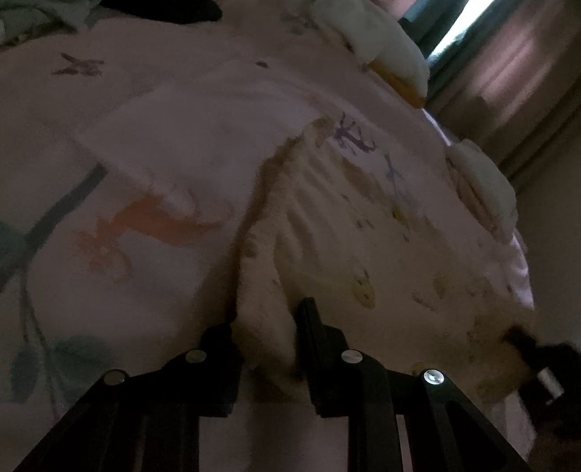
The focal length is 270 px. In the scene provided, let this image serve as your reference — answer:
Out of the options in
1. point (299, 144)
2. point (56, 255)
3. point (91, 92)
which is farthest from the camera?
point (299, 144)

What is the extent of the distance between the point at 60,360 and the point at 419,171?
0.606 meters

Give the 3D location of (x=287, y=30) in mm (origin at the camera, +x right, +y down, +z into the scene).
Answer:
(1, -485, 516)

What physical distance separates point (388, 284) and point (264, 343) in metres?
0.126

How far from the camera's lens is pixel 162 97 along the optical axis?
0.184 metres

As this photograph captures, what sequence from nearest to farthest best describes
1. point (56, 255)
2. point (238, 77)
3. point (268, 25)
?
point (56, 255)
point (238, 77)
point (268, 25)

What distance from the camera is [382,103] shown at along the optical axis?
1.869 feet

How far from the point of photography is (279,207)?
0.174m

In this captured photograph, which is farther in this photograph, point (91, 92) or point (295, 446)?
point (91, 92)

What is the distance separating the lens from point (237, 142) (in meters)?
0.206

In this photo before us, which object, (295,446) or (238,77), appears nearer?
(295,446)

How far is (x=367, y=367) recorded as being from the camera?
0.252ft

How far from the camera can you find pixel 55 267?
0.081m

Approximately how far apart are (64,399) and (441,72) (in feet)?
5.150

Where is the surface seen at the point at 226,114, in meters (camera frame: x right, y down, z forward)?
(-0.055, -0.108, 0.221)

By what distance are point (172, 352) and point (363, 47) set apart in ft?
2.392

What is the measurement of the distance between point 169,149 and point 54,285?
0.111 meters

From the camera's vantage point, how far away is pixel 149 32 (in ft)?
0.809

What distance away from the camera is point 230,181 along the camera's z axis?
174 millimetres

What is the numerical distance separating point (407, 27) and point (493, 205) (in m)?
1.028

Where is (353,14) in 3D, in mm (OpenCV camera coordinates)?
(166, -544, 499)

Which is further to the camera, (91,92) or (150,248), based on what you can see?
(91,92)

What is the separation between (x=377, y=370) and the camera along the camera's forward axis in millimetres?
76
